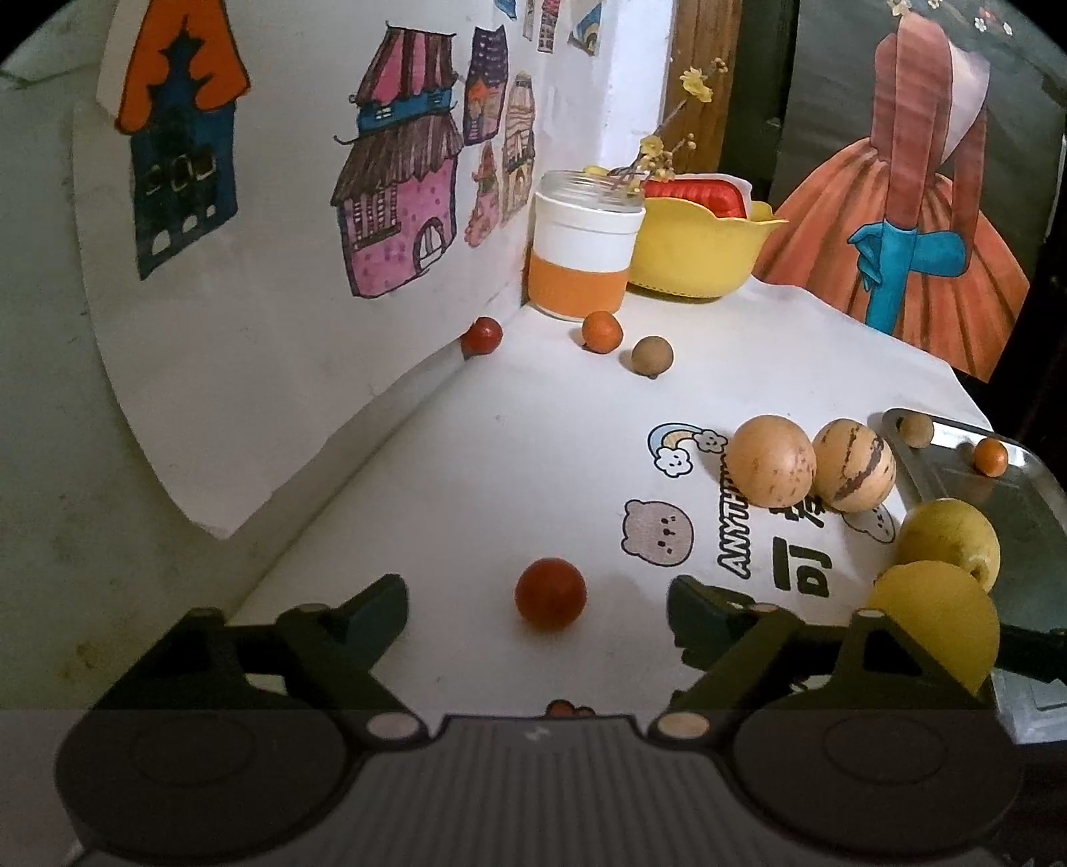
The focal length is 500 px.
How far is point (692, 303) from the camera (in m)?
0.446
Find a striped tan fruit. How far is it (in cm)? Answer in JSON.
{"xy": [853, 459], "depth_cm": 20.6}
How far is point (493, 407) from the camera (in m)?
0.269
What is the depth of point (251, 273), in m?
0.123
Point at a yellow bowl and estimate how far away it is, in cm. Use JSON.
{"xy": [691, 251], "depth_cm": 38.3}
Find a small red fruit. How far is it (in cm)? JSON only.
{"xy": [483, 335], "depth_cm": 29.9}
